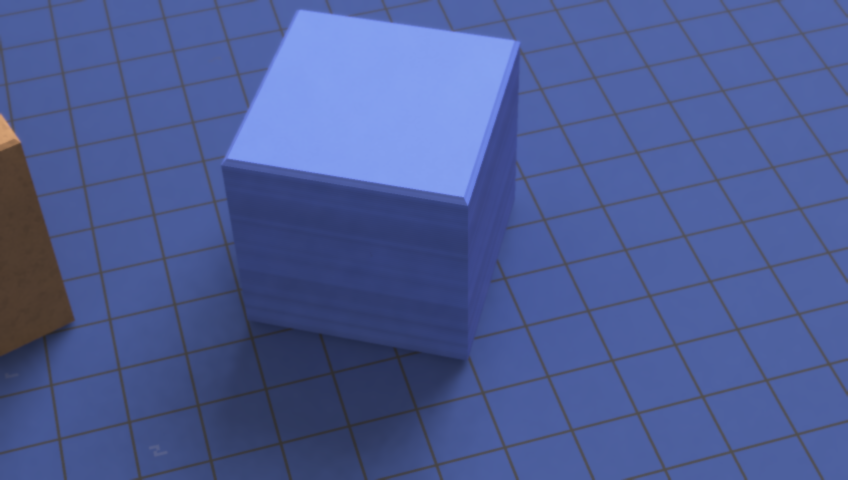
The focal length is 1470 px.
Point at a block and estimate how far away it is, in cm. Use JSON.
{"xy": [376, 181], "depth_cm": 28.1}
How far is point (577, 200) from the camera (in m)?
0.345
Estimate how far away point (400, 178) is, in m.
0.281
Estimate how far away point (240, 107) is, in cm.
36.9
